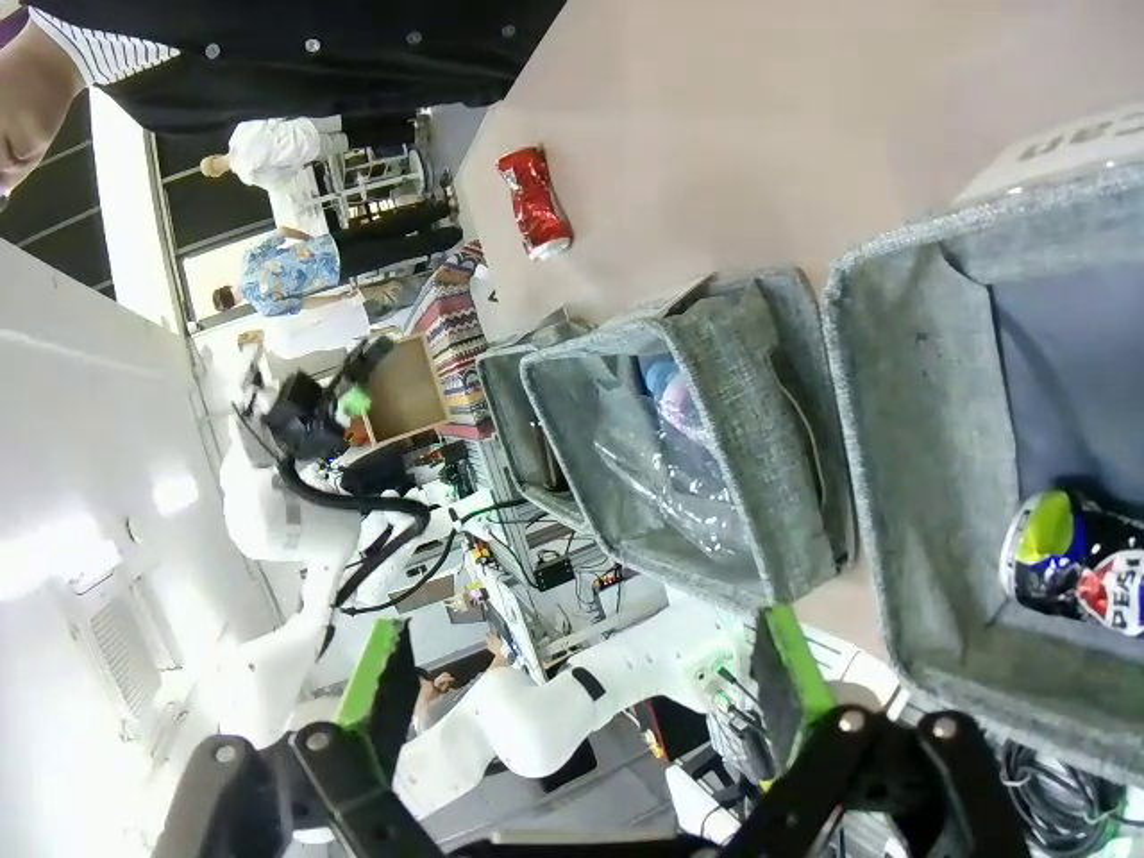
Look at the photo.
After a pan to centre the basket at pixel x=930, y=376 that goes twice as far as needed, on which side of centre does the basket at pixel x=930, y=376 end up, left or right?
left
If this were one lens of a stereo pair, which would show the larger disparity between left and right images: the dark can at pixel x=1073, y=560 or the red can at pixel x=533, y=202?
the dark can
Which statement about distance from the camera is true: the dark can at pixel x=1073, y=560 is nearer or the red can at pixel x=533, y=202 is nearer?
the dark can is nearer
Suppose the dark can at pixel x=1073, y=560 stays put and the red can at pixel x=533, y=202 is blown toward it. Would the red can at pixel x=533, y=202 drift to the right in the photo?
yes
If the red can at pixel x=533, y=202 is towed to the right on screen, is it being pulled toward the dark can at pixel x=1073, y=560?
yes
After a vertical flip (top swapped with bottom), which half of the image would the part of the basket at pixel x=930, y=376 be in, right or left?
right
